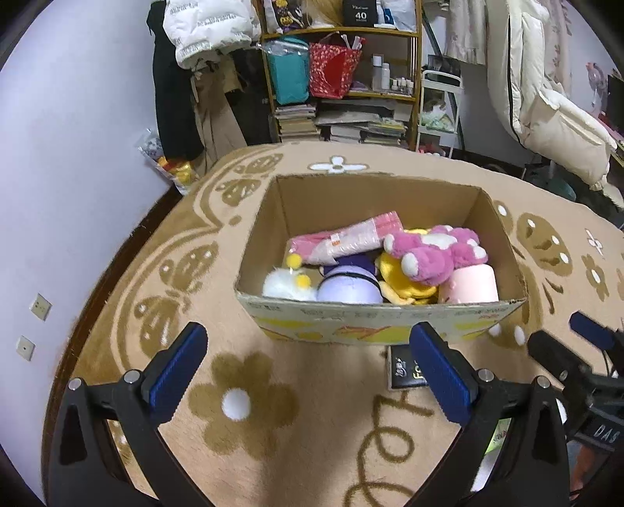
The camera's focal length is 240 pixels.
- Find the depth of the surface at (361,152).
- 19.7 in
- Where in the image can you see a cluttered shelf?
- (343,78)
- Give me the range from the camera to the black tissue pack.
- 8.0 in
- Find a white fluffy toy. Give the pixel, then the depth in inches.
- (281,284), 9.2 in
